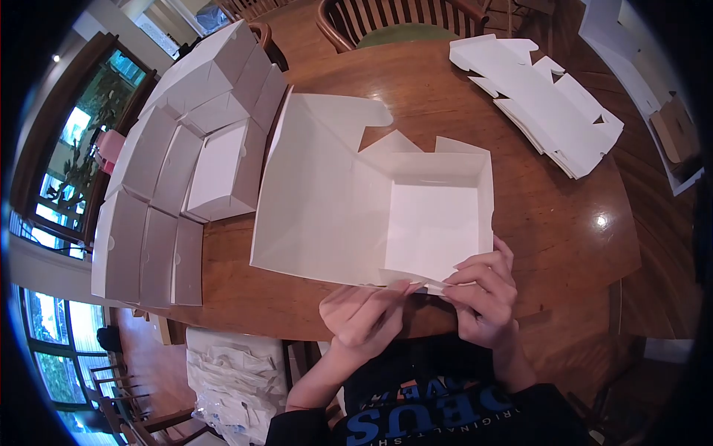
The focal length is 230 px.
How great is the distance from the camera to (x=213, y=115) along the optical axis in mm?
321

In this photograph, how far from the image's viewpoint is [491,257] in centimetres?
19.4

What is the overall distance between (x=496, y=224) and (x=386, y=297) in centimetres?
19.8

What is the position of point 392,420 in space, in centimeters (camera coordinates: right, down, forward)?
(4.2, 24.3, 21.7)

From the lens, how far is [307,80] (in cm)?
43.1

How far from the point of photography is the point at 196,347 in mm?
612

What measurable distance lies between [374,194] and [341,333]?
179 mm

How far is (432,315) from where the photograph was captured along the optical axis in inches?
10.41

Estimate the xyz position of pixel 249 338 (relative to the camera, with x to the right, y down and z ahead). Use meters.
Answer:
(-0.343, 0.335, 0.596)

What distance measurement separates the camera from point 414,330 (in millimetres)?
264

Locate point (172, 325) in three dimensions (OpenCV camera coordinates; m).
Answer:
(-1.221, 0.624, 1.029)

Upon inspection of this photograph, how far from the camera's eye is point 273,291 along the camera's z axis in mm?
321

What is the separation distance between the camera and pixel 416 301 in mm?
271

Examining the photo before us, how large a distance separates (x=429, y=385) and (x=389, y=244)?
23.8cm

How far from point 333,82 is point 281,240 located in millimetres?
404

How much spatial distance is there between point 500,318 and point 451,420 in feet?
0.51

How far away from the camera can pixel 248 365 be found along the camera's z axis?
52.8cm
